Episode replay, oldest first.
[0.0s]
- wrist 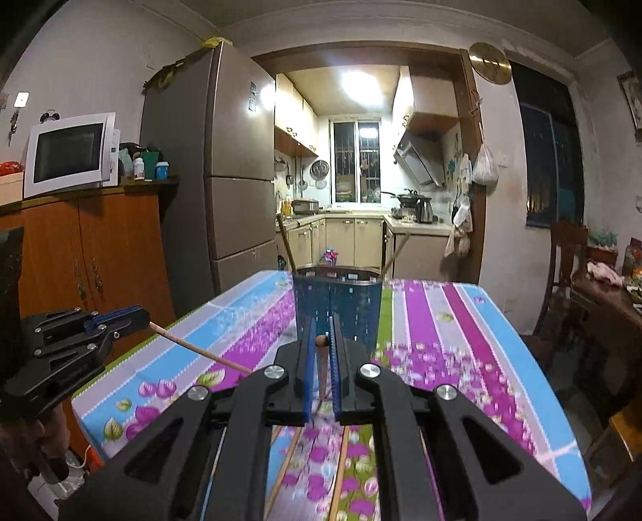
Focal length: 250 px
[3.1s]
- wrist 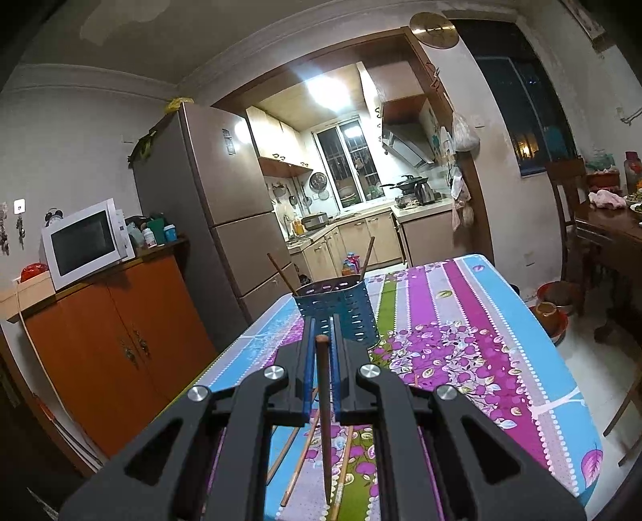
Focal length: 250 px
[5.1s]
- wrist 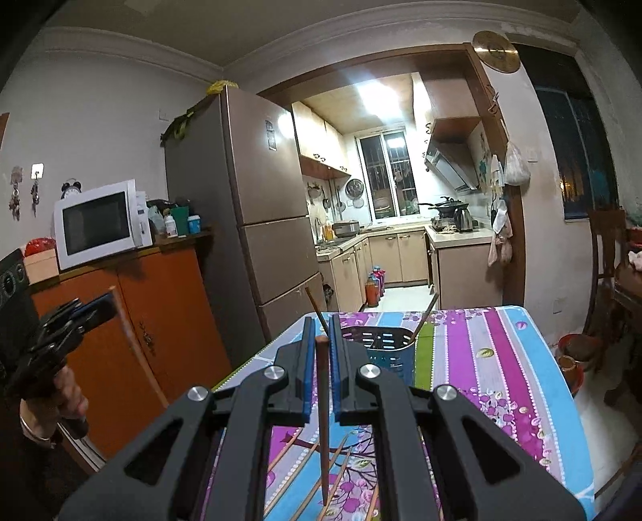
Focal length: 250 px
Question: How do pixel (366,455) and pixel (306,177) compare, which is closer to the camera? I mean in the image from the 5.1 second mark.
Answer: pixel (366,455)

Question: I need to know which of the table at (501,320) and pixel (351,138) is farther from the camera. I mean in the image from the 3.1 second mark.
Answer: pixel (351,138)

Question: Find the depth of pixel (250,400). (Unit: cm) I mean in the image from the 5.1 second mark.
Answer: 6.2

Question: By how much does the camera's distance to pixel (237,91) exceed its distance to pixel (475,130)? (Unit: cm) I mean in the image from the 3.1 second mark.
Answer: 28.3

